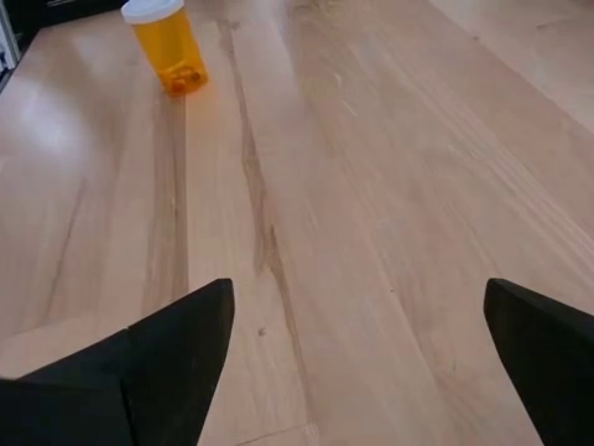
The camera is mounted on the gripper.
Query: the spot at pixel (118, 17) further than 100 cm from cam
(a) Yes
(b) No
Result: b
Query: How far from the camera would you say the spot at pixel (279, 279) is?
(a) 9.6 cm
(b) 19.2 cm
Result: b
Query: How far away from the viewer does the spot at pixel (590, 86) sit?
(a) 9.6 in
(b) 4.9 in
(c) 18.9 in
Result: a
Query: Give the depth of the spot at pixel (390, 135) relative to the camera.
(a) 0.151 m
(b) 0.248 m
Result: b
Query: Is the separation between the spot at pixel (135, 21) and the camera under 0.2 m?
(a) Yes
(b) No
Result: b
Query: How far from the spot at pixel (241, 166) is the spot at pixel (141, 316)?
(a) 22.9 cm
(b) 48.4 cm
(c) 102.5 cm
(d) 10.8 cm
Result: d
